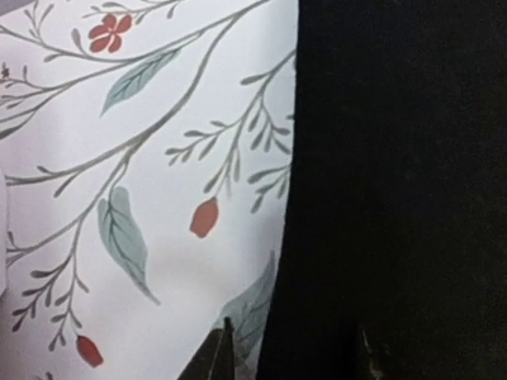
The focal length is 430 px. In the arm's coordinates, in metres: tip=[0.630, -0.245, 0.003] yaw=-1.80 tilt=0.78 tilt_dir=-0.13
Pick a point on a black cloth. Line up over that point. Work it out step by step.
Black cloth: at (493, 207)
Where the gripper would land: (293, 346)
Gap right in the picture ≈ 0.051 m
Gap up in the picture ≈ 0.032 m
Picture right, in the arm's axes = (cos(yaw), sin(yaw)) = (cos(-1.80), sin(-1.80)) = (-0.227, -0.974)
Picture up, in the arm's axes = (-sin(yaw), cos(yaw)) = (0.974, -0.227)
Move = gap right · picture right + gap up · picture up = 0.051 · (-0.227, -0.974) + 0.032 · (0.974, -0.227) = (0.020, -0.057) m
Goal = tip + move = (0.630, -0.245) + (0.020, -0.057) = (0.650, -0.302) m
Distance to move = √(0.020² + (-0.057)²) = 0.060 m
Lined up to begin with (within 0.02 m)? 0.060 ≥ 0.02, so no
